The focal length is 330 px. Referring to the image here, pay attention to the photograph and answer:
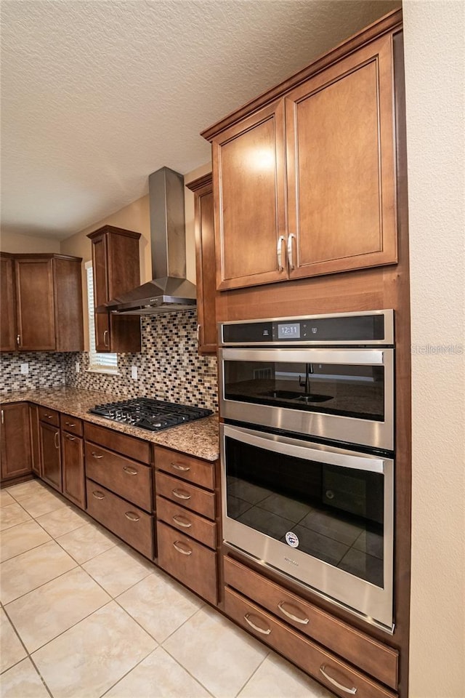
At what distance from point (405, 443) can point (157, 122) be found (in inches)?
85.9

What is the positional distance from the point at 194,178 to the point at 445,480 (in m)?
2.58

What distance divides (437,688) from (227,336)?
143 cm

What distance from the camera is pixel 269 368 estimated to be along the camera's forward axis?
4.67 feet

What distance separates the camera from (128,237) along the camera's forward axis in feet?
10.1

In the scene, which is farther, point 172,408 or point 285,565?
point 172,408

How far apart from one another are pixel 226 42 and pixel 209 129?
1.15ft

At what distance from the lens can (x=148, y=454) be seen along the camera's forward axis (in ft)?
6.66

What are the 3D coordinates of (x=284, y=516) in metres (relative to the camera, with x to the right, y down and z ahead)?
(0.22, 0.72, 1.43)

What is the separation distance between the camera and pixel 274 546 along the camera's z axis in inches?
57.6

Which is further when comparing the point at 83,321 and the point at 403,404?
the point at 83,321

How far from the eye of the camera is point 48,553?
93.6 inches

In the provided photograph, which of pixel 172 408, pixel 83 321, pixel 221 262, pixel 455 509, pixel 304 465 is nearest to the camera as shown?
pixel 455 509

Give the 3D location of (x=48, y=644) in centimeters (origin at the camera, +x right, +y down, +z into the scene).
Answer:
(-93, 149, 167)

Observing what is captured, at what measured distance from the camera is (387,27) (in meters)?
1.06

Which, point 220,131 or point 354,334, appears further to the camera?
point 220,131

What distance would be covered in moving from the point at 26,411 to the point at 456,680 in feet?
12.7

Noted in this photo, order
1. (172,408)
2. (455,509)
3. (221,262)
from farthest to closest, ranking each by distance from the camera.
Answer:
(172,408) > (221,262) > (455,509)

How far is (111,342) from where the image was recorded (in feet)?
9.93

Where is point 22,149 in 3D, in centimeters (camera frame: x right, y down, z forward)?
(-142, -135, 225)

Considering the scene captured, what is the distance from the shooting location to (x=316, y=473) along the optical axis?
1.31 m

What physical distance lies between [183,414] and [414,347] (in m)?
1.73

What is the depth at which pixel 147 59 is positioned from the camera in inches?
61.3
